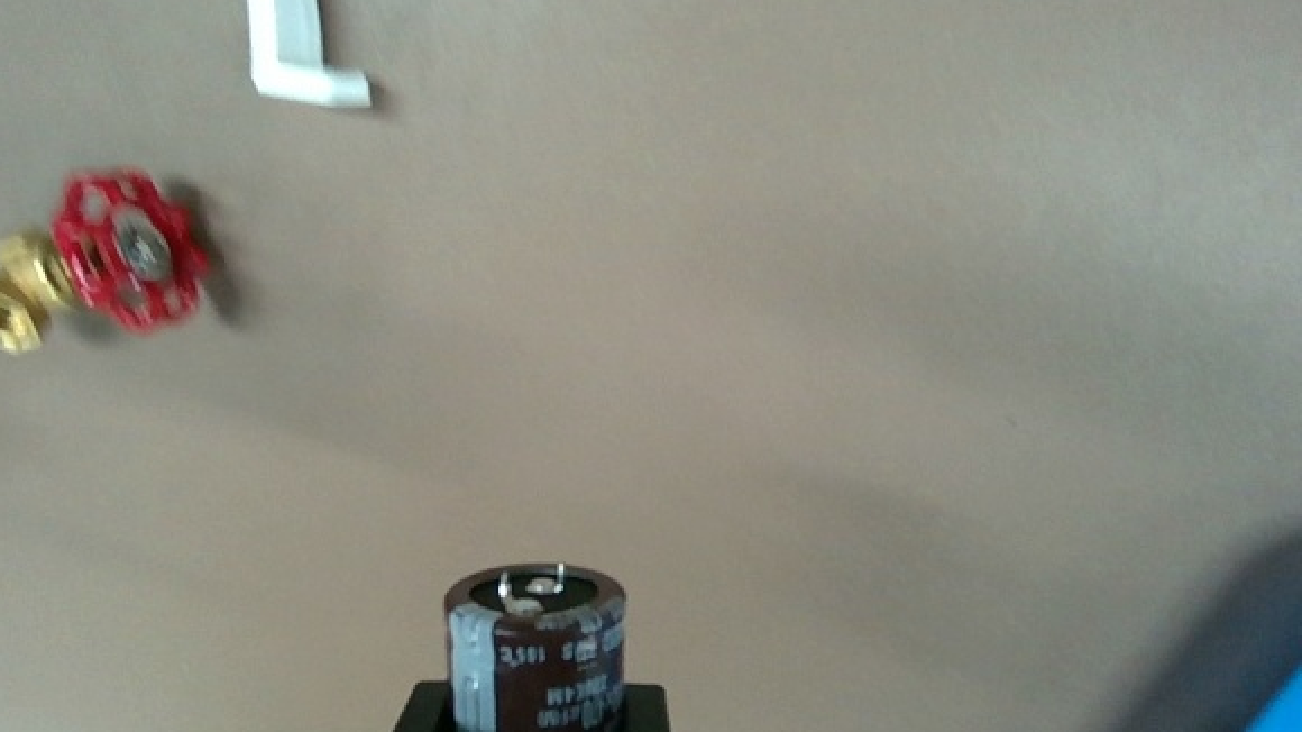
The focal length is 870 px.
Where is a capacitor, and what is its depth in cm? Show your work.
Pixel: (535, 728)
Opposite edges: (454, 725), (622, 725)
Size in pixels = 622 - 454 = 168 px
Real size ~ 2.7 cm
Distance from the camera = focal length * real size / size in pixels = 870 * 2.7 / 168 = 14.0 cm
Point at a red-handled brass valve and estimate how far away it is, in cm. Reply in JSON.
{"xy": [90, 275], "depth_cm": 25.7}
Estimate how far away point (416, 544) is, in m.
0.326
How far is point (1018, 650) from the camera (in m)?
0.303
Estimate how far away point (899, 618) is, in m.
0.306
